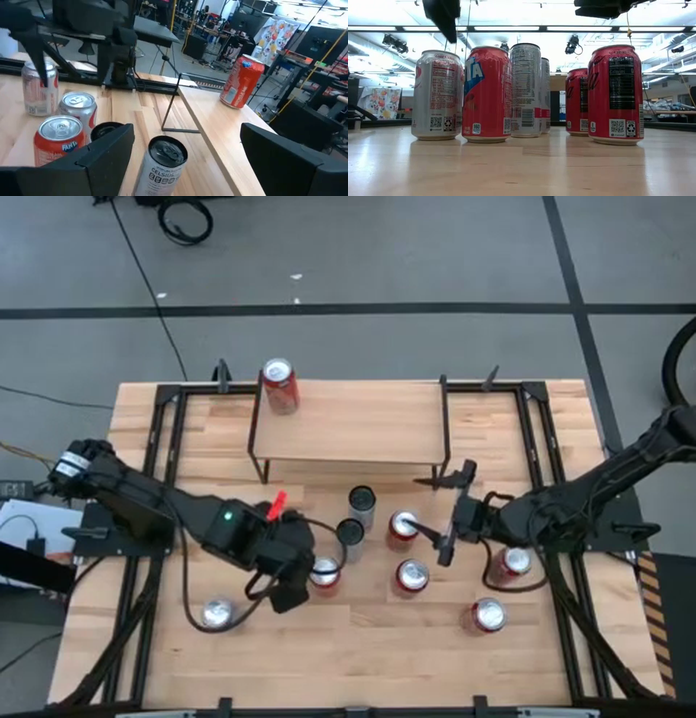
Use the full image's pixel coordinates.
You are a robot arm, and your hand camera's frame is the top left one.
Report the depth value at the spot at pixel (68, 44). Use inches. ~112.6 inches.
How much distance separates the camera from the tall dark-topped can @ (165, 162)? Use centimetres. ~21.4 centimetres.
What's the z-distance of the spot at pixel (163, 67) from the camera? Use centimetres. ~149.7 centimetres.
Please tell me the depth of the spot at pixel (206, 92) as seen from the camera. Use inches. ~18.7 inches.
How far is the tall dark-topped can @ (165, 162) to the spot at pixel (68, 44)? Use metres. ~3.280 metres.
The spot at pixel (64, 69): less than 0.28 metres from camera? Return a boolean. False
